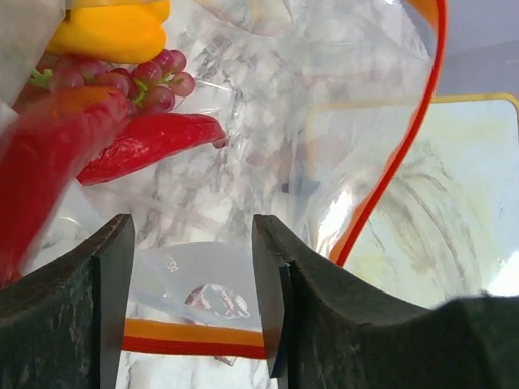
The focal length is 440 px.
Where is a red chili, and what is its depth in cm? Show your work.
Position in the image: (159, 135)
Edge pixels: (139, 116), (153, 163)
Size in pixels = sqrt((153 - 139)**2 + (163 - 116)**2) = 49 px
Actual size ~ 2.6 cm
Depth = focal length * actual size / size in pixels = 440 * 2.6 / 49 = 23.3 cm
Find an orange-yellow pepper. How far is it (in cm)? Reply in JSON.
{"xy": [109, 32], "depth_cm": 24.1}
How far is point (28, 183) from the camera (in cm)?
16.3
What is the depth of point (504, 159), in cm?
41.4
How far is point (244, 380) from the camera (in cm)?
38.4
